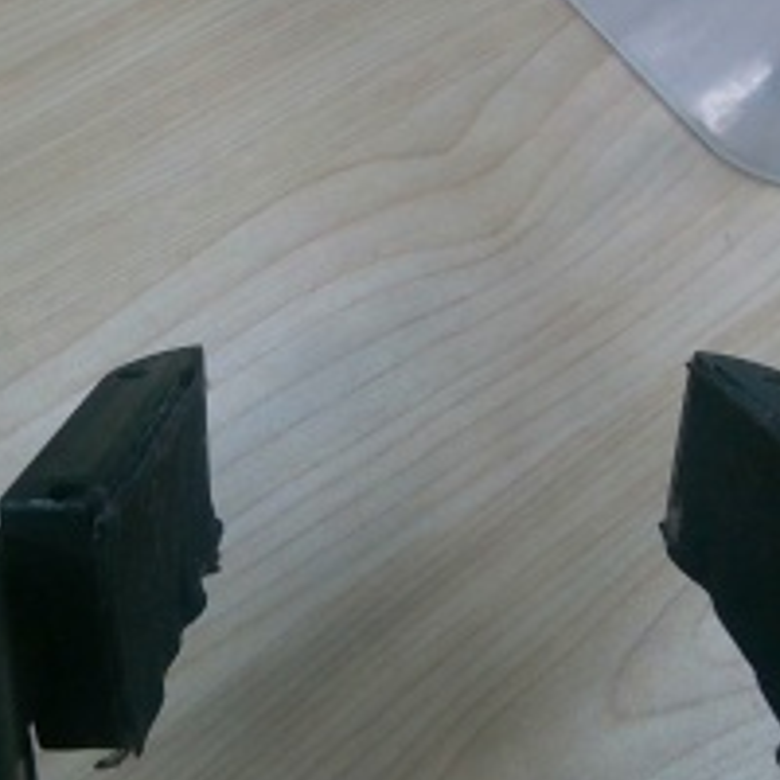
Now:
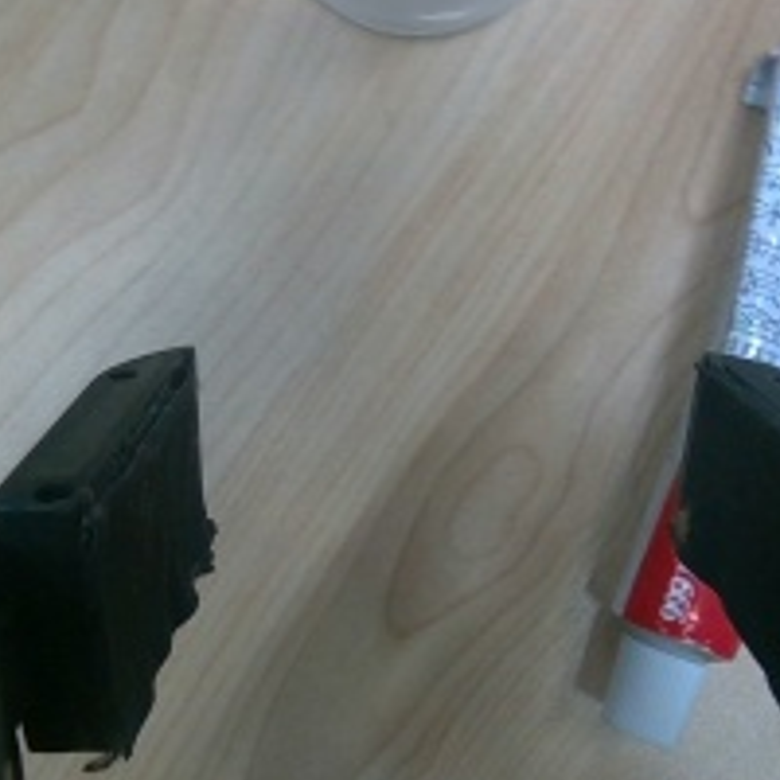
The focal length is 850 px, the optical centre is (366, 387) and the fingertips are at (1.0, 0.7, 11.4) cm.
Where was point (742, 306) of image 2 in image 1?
out of view
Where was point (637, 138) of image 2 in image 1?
out of view
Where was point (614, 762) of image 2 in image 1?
out of view
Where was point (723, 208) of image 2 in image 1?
out of view
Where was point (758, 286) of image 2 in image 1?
out of view
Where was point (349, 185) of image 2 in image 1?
[677, 284]
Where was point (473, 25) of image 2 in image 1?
out of view
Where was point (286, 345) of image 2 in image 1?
[583, 402]
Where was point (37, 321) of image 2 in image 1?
[348, 311]
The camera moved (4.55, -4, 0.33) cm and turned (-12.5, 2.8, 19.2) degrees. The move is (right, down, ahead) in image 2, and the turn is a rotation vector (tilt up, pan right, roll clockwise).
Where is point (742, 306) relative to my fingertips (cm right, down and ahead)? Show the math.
In image 1: out of view, so can't triangulate
Estimated depth ≈ 14.7 cm
Right of the camera = (x - centre x) * depth / focal length = (742 - 366) * 14.7 / 850 = 6.5 cm
Down from the camera = (y - centre y) * depth / focal length = (306 - 387) * 14.7 / 850 = -1.4 cm
From the fingertips = (right, down, depth) - fingertips = (6.5, -1.4, 14.7) - (1.0, 0.7, 11.4) = (5.5, -2.1, 3.3) cm
Would closing now pinch that exact spot? no
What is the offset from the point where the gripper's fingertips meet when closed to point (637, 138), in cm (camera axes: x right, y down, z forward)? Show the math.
In image 1: out of view, so can't triangulate
Estimated depth ≈ 16.7 cm
Right of the camera = (x - centre x) * depth / focal length = (637 - 366) * 16.7 / 850 = 5.3 cm
Down from the camera = (y - centre y) * depth / focal length = (138 - 387) * 16.7 / 850 = -4.9 cm
From the fingertips = (right, down, depth) - fingertips = (5.3, -4.9, 16.7) - (1.0, 0.7, 11.4) = (4.3, -5.6, 5.3) cm
Would closing now pinch that exact spot? no
